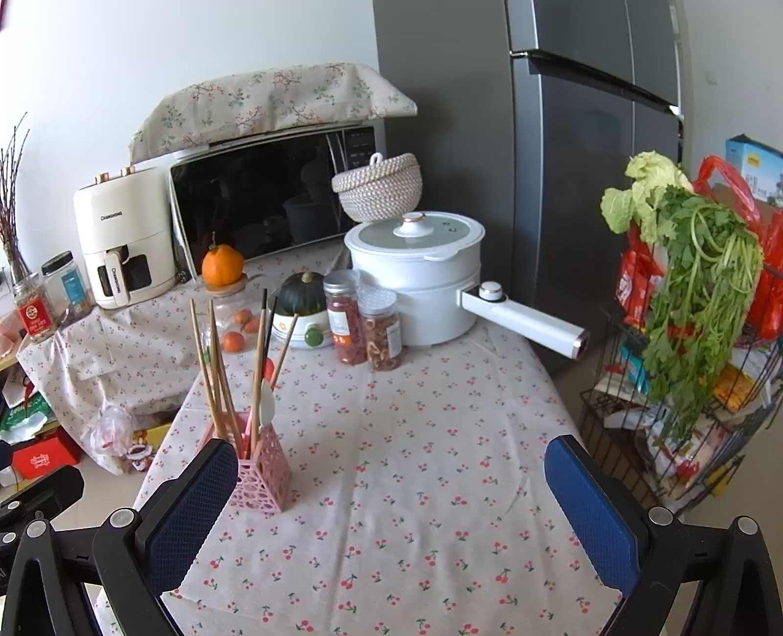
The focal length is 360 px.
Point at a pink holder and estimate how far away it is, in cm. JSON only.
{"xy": [264, 475], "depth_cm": 34.1}
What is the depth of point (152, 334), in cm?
70.5
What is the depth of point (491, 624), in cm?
23.7
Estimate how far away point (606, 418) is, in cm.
54.1
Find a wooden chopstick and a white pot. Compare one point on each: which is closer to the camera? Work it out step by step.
Wooden chopstick: pixel (218, 424), depth ≈ 36.3 cm
White pot: pixel (425, 257), depth ≈ 51.2 cm
Depths: 36.3 < 51.2
Closer to the camera: wooden chopstick
